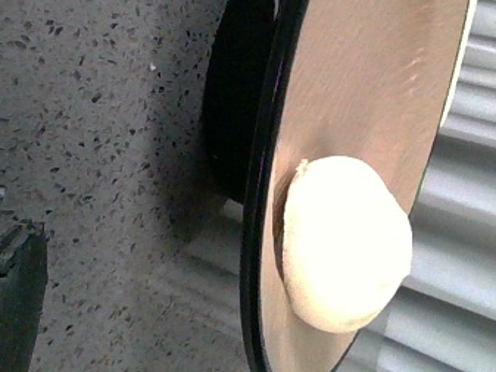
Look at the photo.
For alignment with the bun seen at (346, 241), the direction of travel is right.
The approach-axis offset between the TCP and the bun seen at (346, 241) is 0.057 m.
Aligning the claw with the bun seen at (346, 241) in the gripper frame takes 0.028 m to the right and 0.053 m down.
